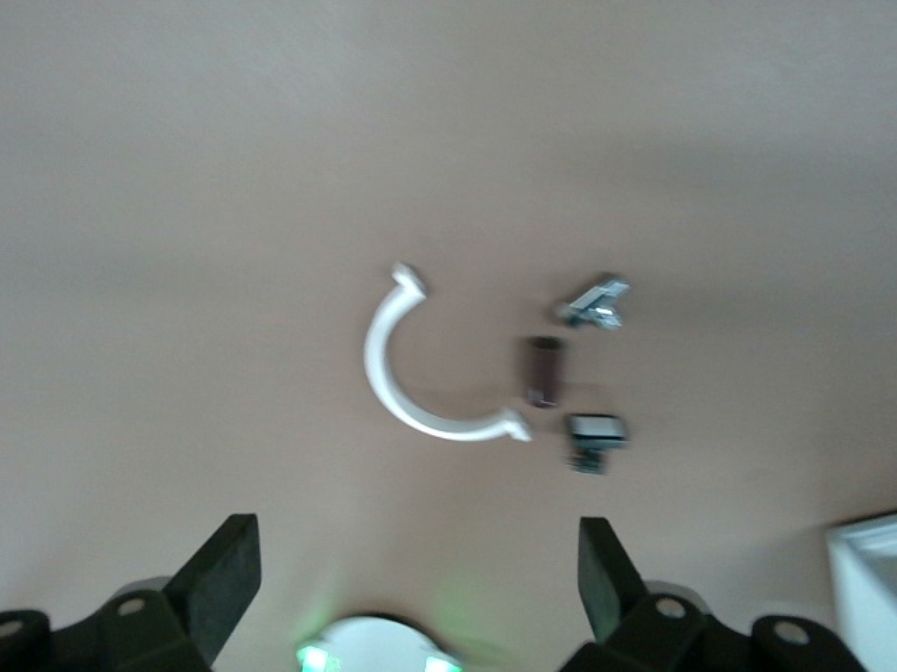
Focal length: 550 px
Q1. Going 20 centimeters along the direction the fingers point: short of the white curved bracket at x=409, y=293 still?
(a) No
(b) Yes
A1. b

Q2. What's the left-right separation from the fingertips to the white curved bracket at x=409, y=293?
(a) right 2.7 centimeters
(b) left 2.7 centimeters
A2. b

